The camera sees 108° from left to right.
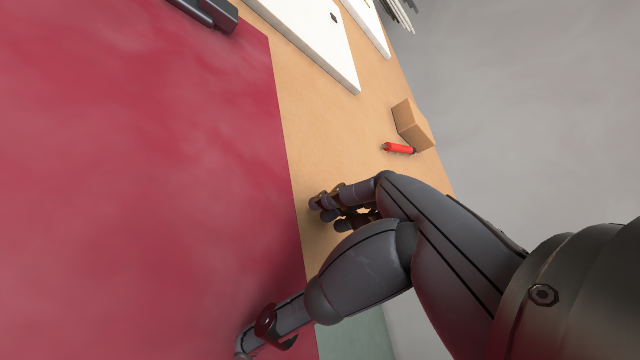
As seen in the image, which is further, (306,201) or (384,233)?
(306,201)

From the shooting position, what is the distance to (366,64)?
53.7cm

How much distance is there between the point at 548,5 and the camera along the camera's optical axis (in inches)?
43.77

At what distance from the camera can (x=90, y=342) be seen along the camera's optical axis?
8.4 cm

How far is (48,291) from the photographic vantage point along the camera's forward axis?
0.081 m

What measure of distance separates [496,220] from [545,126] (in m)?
0.468

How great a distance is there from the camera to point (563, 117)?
1.020 metres

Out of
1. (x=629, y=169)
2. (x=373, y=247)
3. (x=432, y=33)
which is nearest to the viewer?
(x=373, y=247)

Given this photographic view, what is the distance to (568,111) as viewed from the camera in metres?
1.013

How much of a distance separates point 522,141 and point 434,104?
0.481 meters

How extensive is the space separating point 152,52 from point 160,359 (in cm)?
16.4

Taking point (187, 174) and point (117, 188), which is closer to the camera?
point (117, 188)

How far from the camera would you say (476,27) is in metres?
1.308

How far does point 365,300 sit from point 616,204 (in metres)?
1.367

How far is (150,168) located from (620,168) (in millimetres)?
1450

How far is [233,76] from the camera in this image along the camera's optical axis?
0.625ft

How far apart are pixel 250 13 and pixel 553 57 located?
1.446 metres

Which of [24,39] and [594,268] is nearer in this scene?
[594,268]

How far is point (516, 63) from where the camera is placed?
1161mm

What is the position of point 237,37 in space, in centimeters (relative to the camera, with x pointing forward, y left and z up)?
(21.4, 7.5, 12.9)

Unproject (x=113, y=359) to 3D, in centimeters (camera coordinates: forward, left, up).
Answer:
(8.6, 7.5, -6.5)

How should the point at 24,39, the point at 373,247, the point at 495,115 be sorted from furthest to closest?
the point at 495,115, the point at 24,39, the point at 373,247

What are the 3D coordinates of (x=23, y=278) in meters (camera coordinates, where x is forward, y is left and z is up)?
(0.079, 0.099, -0.033)
